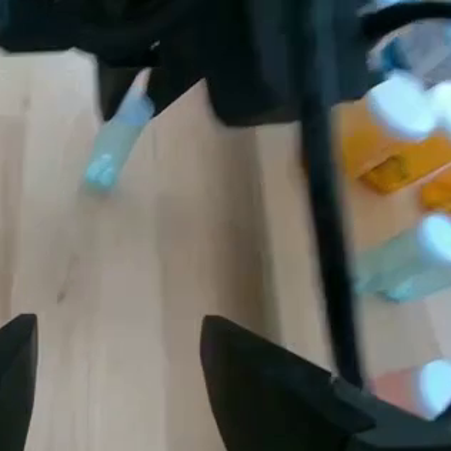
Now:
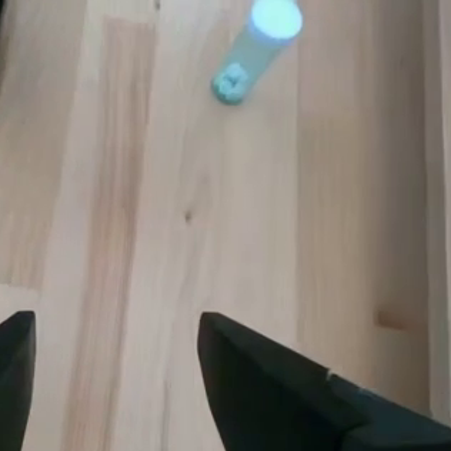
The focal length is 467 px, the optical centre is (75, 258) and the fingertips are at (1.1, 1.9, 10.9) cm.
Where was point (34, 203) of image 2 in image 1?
out of view
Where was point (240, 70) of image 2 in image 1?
[110, 159]
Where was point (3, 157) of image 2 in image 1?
out of view
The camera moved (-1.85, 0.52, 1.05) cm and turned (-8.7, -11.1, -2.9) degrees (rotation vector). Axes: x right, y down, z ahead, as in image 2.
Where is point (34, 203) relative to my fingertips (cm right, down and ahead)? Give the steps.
In image 1: out of view, so can't triangulate
Depth by eye ≈ 26.0 cm
Right of the camera = (x - centre x) × depth / focal length = (34 - 75) × 26.0 / 467 = -2.3 cm
Down from the camera = (y - centre y) × depth / focal length = (203 - 258) × 26.0 / 467 = -3.1 cm
From the fingertips = (right, down, depth) - fingertips = (-2.3, -3.1, 26.0) - (1.1, 1.9, 10.9) = (-3.4, -5.0, 15.1) cm
If I closed now, would that point be between the fingertips? no
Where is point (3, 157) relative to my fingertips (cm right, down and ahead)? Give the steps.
In image 1: out of view, so can't triangulate
Depth by eye ≈ 26.5 cm
Right of the camera = (x - centre x) × depth / focal length = (3 - 75) × 26.5 / 467 = -4.1 cm
Down from the camera = (y - centre y) × depth / focal length = (157 - 258) × 26.5 / 467 = -5.7 cm
From the fingertips = (right, down, depth) - fingertips = (-4.1, -5.7, 26.5) - (1.1, 1.9, 10.9) = (-5.2, -7.6, 15.6) cm
If I closed now, would that point be between the fingertips? no
